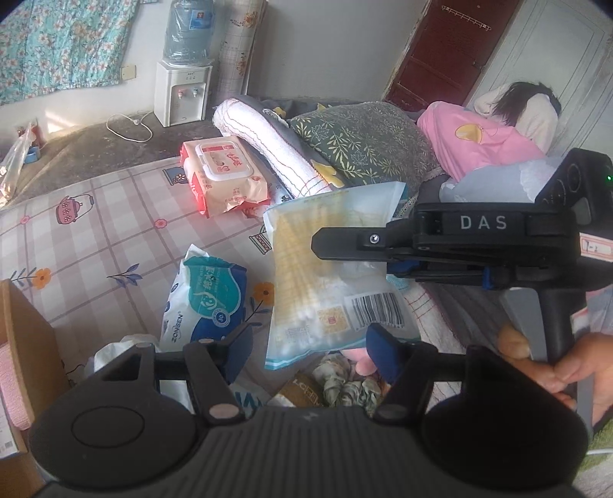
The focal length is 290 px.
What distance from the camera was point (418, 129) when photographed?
29.51 inches

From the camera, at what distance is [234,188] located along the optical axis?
41.8 centimetres

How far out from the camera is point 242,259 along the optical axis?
0.403m

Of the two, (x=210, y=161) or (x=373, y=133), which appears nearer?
(x=210, y=161)

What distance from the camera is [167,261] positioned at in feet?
1.196

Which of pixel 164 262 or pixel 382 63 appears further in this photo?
pixel 382 63

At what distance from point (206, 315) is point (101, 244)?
0.225 metres

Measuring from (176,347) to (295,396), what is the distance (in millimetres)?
128

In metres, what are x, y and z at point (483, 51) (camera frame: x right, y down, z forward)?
(1.485, -1.803, 1.611)

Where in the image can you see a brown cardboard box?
[23,344]

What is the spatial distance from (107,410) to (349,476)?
59mm

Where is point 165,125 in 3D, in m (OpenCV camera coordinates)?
(-0.830, -0.781, 1.357)

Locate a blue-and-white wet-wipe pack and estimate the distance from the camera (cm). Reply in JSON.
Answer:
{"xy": [202, 302], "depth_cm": 28.5}

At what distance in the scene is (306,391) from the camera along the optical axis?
0.892 ft

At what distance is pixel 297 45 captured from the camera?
1610mm

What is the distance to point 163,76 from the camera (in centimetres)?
116.7

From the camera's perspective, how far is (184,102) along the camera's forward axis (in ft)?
4.321

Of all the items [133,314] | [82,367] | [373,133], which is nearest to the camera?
[82,367]

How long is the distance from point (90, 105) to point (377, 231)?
6.049ft
